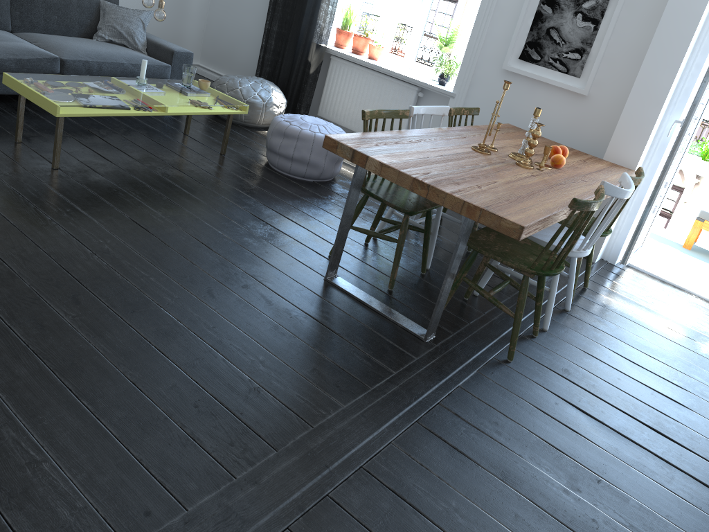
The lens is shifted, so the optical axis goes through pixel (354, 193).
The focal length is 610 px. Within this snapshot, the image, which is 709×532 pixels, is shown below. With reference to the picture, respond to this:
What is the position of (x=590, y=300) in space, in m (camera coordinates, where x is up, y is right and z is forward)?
(-0.65, 1.44, 3.70)

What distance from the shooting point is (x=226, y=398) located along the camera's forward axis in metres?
2.06

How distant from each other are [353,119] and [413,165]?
3038 mm

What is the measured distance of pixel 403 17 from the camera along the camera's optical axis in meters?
5.80

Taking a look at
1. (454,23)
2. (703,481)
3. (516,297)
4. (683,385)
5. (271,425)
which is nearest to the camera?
(271,425)

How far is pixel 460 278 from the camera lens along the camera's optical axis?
2.90 m

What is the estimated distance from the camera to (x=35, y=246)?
8.63ft

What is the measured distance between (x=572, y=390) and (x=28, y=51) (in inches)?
158

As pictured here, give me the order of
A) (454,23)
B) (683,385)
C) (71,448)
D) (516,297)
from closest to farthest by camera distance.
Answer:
(71,448) → (683,385) → (516,297) → (454,23)

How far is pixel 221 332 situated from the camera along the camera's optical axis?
2.41 metres

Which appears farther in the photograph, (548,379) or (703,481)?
(548,379)

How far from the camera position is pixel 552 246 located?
309 cm

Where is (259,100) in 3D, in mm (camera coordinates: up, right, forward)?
(791, -814, 5214)

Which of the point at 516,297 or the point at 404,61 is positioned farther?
the point at 404,61

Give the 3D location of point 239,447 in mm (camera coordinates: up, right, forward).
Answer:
(-782, -354, 1875)

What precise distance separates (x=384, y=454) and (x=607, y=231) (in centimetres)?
217

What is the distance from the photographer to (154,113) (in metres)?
3.72

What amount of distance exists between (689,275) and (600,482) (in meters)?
2.98

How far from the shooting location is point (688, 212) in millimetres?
11520

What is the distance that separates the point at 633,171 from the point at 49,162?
367cm

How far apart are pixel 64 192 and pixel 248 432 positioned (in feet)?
6.16

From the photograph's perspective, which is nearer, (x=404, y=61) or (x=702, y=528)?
(x=702, y=528)

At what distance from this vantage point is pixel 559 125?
4.58m
